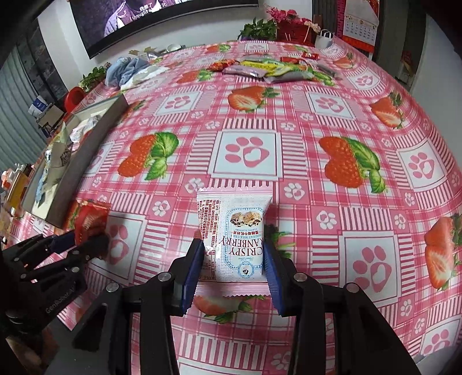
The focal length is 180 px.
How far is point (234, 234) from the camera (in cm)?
11.5
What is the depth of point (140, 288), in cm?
7.1
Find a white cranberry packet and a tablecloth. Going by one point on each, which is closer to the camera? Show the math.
White cranberry packet: at (233, 233), depth: about 11.5 cm
Tablecloth: at (288, 121), depth: about 20.9 cm
Compare the depths: 11.5 < 20.9
Answer: white cranberry packet
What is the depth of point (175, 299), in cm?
6.7
